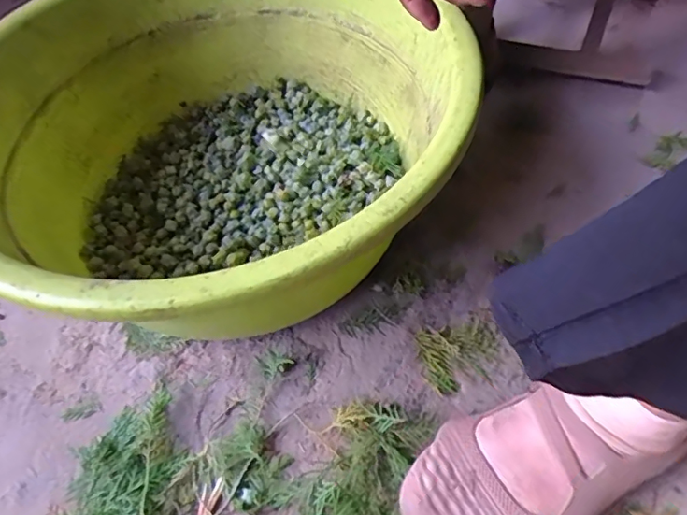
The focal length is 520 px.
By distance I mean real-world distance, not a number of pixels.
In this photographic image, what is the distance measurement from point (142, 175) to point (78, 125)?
84 millimetres

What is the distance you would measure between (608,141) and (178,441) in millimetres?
559

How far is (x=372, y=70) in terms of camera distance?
56.3cm

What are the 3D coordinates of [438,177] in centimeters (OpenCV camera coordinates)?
(6.2, -5.3, 34.0)

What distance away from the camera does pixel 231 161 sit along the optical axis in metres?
0.572

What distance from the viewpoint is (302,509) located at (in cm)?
40.0

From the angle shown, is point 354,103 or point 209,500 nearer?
point 209,500

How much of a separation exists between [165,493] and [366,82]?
1.462 feet

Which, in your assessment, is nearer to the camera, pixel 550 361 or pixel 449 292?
pixel 550 361

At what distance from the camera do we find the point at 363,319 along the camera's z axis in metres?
0.496

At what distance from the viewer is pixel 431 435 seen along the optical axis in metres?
0.433

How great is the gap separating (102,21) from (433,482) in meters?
0.541

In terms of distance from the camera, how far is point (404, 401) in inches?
17.77

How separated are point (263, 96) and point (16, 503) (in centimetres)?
47.8

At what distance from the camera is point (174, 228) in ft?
1.781

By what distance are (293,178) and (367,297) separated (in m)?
0.144

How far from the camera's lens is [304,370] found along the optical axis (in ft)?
1.547

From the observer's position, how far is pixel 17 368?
494mm

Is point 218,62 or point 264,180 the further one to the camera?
point 218,62

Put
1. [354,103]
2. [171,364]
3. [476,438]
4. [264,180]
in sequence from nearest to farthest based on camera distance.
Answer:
[476,438] → [171,364] → [264,180] → [354,103]

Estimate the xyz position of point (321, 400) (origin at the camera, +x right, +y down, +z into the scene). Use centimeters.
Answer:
(-1.9, 12.2, 45.6)

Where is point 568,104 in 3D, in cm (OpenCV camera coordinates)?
(27.8, -19.0, 63.8)

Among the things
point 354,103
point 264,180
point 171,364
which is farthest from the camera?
point 354,103
